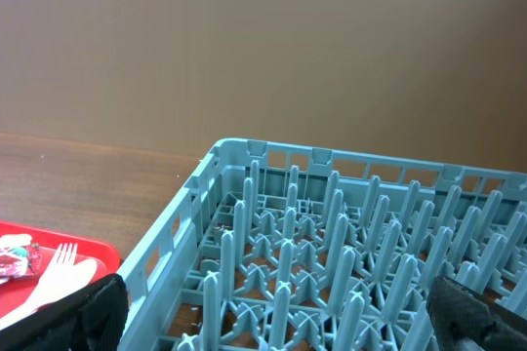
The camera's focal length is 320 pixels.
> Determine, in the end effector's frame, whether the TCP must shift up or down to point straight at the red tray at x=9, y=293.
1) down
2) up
1)
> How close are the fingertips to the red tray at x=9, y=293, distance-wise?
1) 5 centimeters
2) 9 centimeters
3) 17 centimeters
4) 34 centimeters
4)
